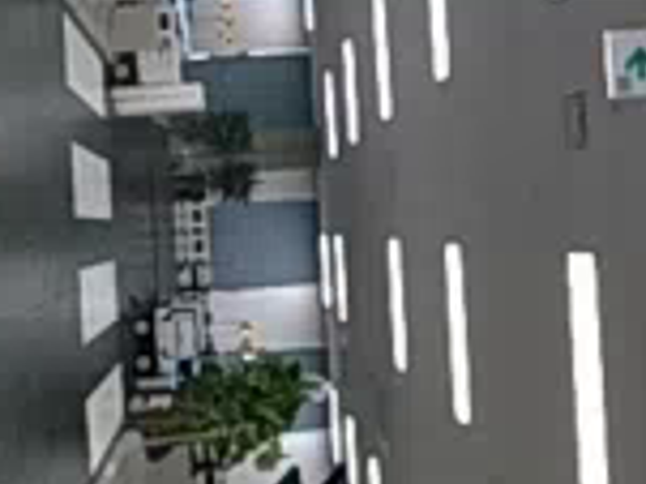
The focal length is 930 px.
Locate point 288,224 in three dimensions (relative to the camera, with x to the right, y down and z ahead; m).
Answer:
(-0.427, -0.207, 11.012)

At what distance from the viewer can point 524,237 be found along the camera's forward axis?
512.7 centimetres

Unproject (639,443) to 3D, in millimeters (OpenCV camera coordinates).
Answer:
(1242, 794, 3811)

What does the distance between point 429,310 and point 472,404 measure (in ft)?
4.75

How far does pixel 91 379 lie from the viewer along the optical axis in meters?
6.86

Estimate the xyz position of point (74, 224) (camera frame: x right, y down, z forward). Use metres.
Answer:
(-1.791, -0.124, 6.562)

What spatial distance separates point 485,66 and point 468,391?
2.25 m

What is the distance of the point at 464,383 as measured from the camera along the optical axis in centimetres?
655.8

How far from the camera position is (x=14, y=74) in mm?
5017

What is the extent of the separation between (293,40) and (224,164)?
5.547 feet

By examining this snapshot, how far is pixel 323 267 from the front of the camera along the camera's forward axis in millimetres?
11050

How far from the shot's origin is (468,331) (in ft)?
21.19

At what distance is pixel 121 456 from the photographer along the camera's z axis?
25.292 feet

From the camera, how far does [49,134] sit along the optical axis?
582.7 centimetres

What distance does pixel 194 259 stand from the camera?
1101.0 cm

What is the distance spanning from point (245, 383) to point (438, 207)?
134.46 inches

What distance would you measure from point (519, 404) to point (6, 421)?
9.226 ft

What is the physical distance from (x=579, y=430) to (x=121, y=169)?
619.7 cm

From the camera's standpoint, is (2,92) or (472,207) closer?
(2,92)
